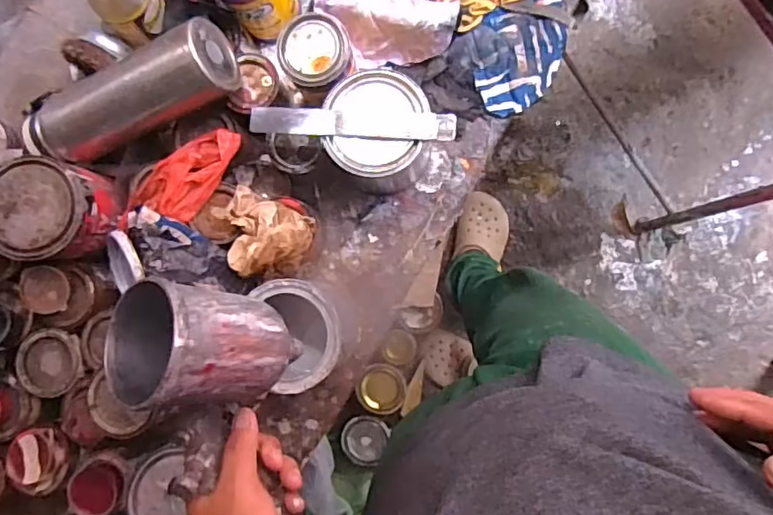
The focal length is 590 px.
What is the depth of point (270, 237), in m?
0.57
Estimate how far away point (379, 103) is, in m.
0.57
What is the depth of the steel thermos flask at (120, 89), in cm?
62.4
